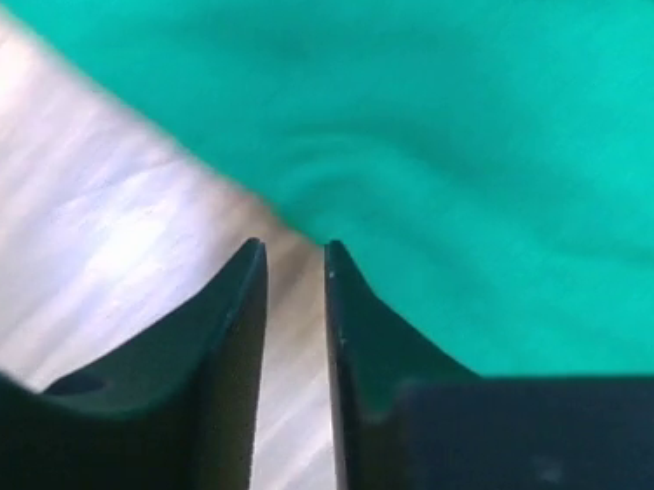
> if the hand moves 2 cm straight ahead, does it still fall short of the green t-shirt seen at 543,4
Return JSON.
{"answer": true}
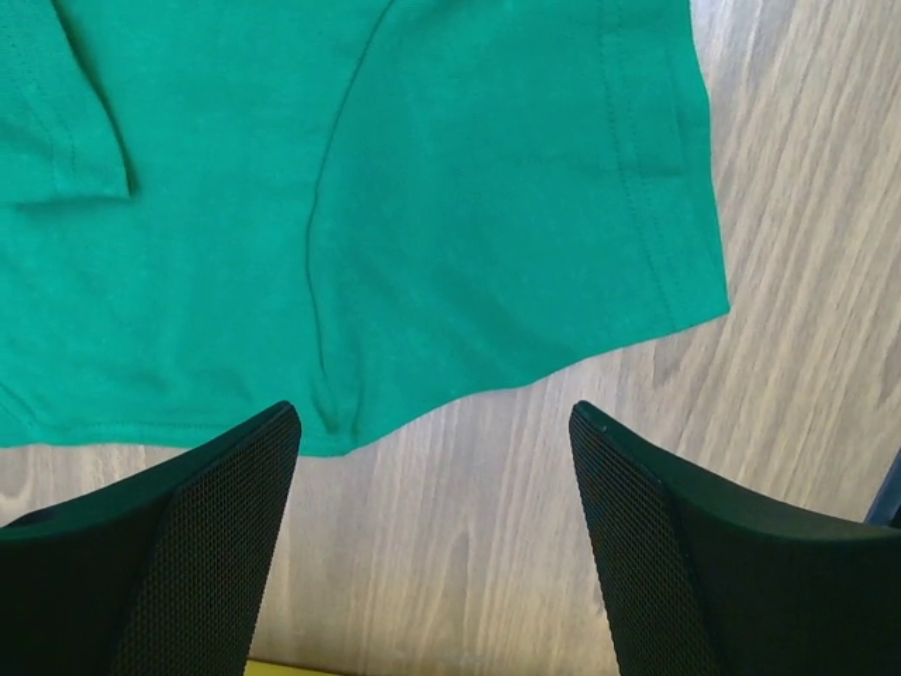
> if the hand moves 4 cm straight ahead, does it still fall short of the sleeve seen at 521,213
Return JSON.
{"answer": true}
